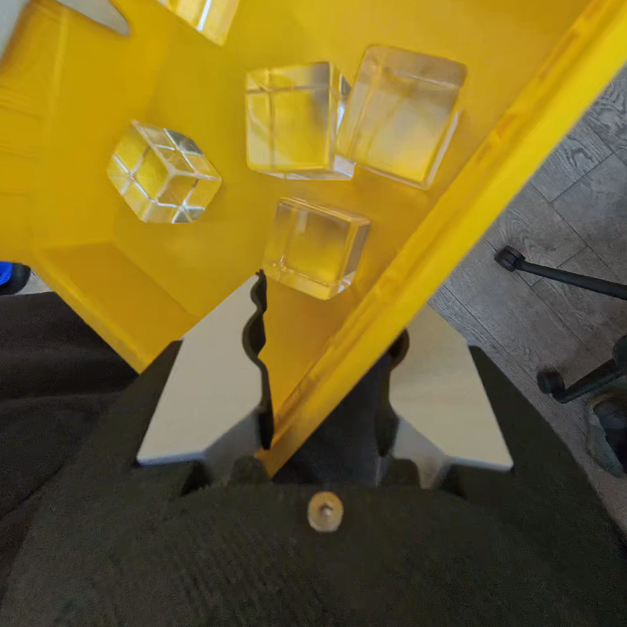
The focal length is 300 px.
Report the point-to-point distance between the spot at (66, 310) and the spot at (289, 78). In inches, please. Number only.
11.1
Report the point-to-point distance between the spot at (22, 501) and the spot at (270, 271). In inches, please. Number only.
7.6
Report the point-to-point distance between the spot at (390, 134) and the spot at (555, 362). In inches, please. Number only.
40.9
Is the spot at (553, 21) located more distant from the camera compared to the spot at (66, 310)? Yes or no?
no
